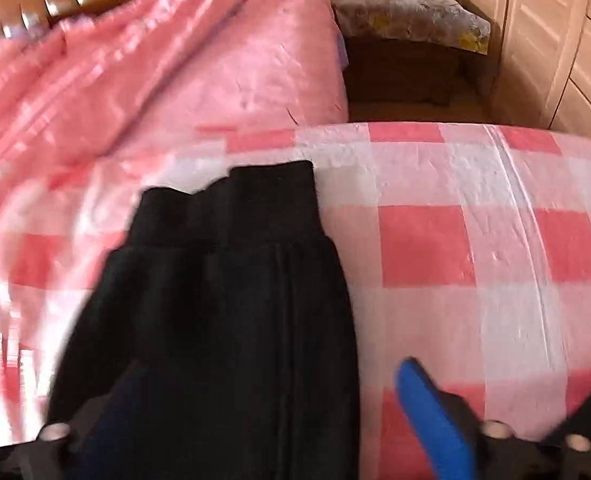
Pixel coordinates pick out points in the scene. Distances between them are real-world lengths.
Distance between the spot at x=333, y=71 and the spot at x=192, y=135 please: Roughly 315 mm in a straight line.
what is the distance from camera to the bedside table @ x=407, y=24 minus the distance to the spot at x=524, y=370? That's about 778 mm.
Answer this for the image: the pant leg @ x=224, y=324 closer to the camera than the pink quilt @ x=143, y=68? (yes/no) Yes
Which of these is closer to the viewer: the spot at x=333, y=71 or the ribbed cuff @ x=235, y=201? That would be the ribbed cuff @ x=235, y=201.
